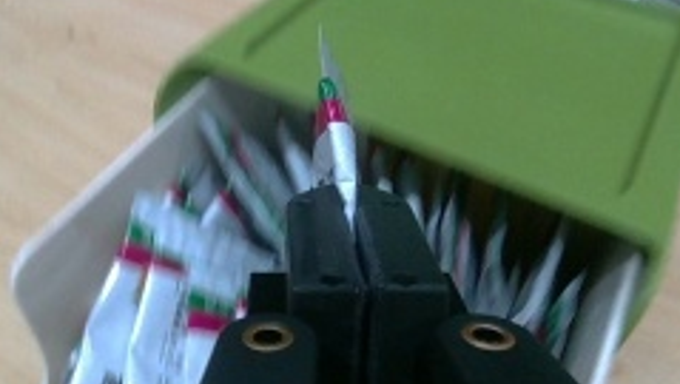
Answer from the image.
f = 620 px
Prompt: Along the viewing direction, how far away is the surface at 496,265 (cm)? Answer in JSON.
Response: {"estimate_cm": 18.9}

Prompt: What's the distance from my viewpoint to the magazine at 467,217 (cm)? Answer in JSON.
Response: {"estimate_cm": null}

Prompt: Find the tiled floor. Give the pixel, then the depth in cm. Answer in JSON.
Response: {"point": null, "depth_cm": null}

